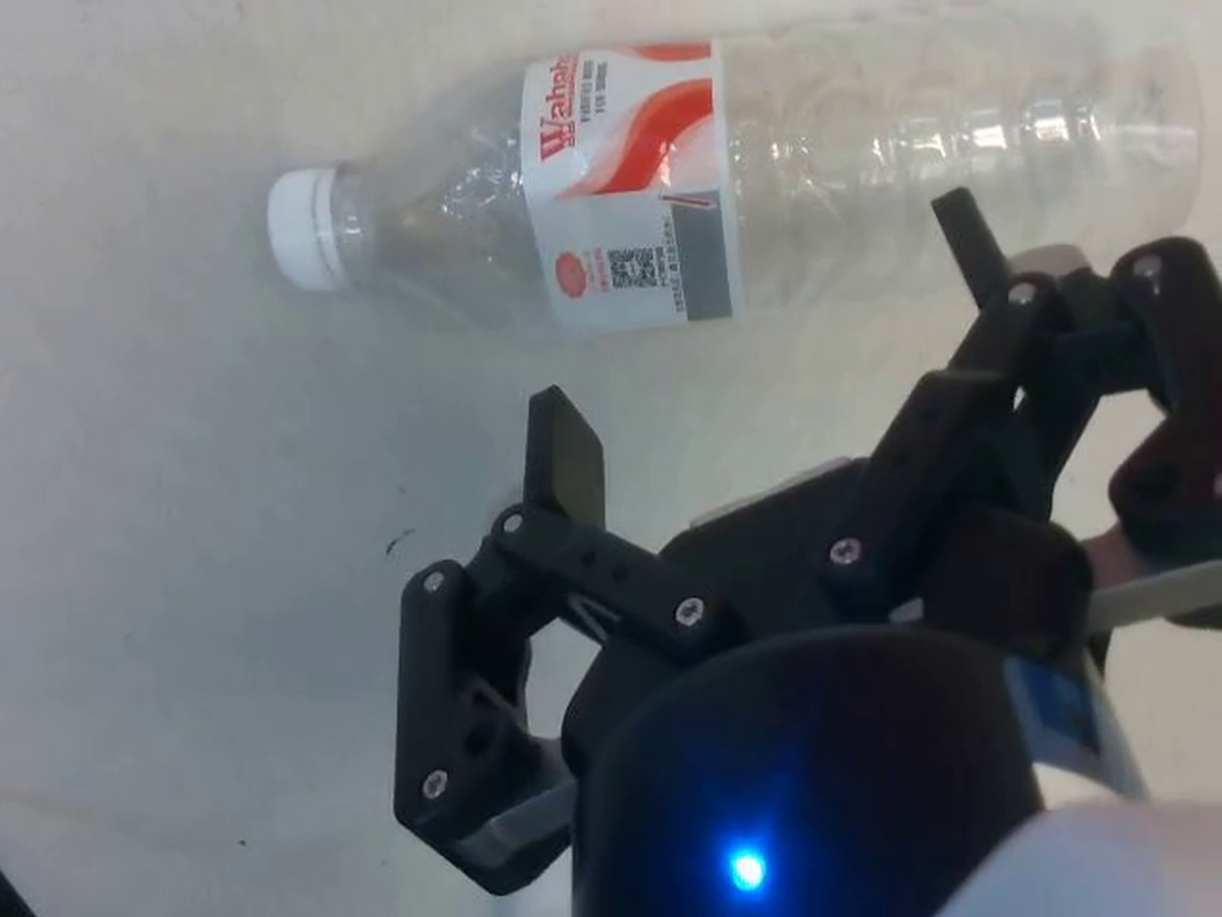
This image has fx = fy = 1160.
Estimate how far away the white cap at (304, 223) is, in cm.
29.7
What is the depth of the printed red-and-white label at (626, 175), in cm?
27.9
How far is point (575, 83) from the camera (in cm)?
27.9
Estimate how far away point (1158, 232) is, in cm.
28.1
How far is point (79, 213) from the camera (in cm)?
33.4
